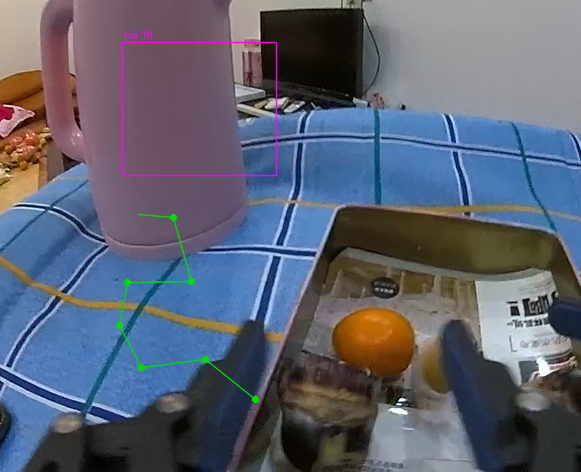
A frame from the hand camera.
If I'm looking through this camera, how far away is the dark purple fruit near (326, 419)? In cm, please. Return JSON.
{"answer_cm": 12}
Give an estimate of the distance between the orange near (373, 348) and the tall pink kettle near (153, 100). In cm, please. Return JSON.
{"answer_cm": 20}
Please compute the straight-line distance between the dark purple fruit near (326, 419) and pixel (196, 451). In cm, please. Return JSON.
{"answer_cm": 6}
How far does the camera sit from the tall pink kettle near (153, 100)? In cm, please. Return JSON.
{"answer_cm": 23}
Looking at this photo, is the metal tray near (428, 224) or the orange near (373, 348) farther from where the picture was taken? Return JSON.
{"answer": "metal tray"}
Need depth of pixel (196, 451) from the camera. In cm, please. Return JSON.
{"answer_cm": 7}
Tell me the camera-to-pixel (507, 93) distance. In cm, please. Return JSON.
{"answer_cm": 121}
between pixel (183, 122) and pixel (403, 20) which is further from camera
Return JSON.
{"answer": "pixel (403, 20)"}
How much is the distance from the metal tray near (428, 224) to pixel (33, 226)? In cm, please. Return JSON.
{"answer_cm": 32}
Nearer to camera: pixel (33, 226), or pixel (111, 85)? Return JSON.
{"answer": "pixel (111, 85)"}
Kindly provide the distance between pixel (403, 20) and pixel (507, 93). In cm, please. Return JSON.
{"answer_cm": 58}
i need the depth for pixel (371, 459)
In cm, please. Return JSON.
{"answer_cm": 14}
